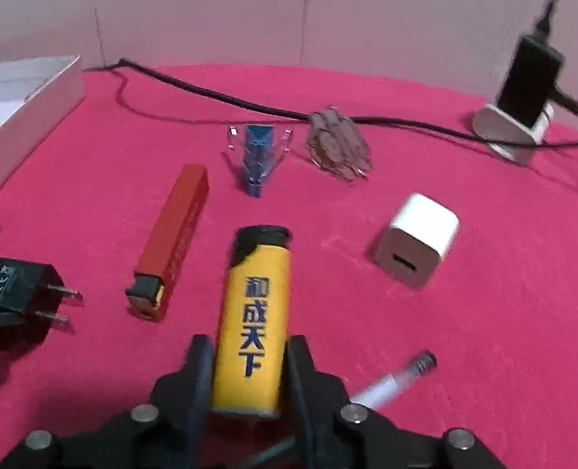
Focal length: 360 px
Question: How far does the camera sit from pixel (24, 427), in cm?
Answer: About 9.1 centimeters

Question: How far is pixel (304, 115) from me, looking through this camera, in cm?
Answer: About 23.3 centimeters

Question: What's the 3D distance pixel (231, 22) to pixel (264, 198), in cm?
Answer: About 19.9 centimeters

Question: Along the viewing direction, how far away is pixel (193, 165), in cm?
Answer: About 17.0 centimeters

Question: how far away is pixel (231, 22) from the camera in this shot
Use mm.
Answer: About 276 millimeters

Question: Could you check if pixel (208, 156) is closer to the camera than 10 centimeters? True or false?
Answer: False

